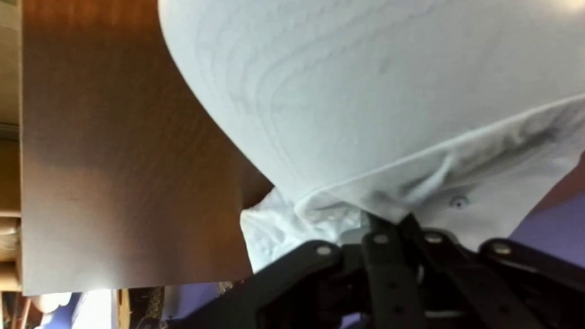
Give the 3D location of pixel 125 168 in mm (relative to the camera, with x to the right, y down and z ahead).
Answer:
(-70, 2, 175)

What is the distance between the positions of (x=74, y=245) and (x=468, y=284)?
21.8 centimetres

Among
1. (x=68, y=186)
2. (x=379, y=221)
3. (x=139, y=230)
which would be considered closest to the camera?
(x=379, y=221)

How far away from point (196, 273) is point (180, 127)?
192 mm

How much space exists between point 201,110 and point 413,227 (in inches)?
3.36

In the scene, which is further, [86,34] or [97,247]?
[97,247]

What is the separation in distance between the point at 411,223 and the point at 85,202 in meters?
0.148

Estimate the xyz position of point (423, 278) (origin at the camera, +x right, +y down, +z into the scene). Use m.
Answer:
(0.040, 0.035, 0.122)

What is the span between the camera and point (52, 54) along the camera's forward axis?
11.7 centimetres

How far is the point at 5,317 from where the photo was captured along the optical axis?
367.5 cm

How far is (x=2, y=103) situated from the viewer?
85.02 inches

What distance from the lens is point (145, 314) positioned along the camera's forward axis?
134.1cm

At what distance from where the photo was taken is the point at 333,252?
12.1cm

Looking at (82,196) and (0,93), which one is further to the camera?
(0,93)

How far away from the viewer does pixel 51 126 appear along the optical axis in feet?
0.475

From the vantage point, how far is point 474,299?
9.1 cm

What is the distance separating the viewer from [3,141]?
88.37 inches
